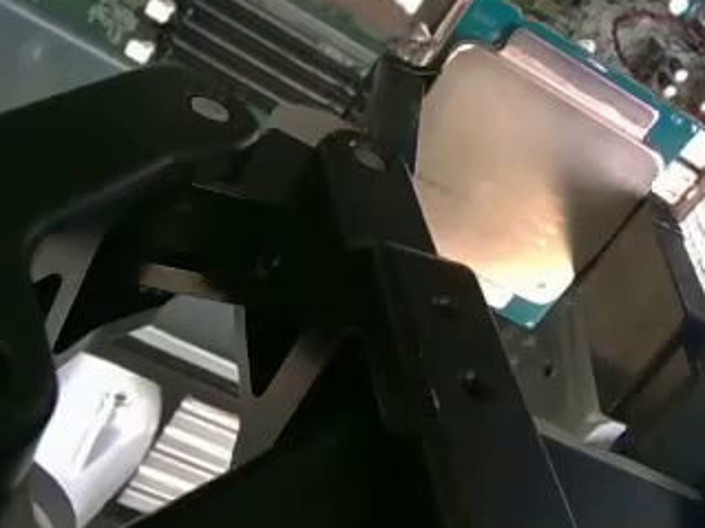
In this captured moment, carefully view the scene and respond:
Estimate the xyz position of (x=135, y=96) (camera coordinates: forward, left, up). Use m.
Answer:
(0.103, 0.024, 0.019)

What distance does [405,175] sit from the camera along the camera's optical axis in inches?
4.36

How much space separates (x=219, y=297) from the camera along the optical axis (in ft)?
0.349

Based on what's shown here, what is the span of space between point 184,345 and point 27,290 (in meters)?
0.201

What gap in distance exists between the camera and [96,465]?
1.512ft

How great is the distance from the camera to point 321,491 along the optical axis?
0.075 metres

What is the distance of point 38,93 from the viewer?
383mm

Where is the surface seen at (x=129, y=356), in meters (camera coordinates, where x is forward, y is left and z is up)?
(0.276, 0.065, -0.027)

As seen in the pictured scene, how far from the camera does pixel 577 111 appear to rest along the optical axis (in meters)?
0.136

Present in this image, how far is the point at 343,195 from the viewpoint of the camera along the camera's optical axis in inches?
3.98

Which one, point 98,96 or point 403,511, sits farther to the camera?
point 98,96

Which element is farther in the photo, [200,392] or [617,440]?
[200,392]

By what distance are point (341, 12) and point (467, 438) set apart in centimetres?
30.7

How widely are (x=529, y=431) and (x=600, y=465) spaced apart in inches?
0.57

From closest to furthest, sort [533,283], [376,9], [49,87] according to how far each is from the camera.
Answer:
[533,283]
[376,9]
[49,87]

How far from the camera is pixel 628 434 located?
12.2 centimetres

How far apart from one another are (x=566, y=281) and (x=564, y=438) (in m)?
0.071

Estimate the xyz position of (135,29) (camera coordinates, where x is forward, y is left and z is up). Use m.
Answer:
(0.359, 0.085, 0.094)

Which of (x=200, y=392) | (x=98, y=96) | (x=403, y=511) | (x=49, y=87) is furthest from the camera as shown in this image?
(x=49, y=87)

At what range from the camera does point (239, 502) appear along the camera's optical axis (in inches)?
2.82

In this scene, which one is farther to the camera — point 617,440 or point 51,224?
point 617,440
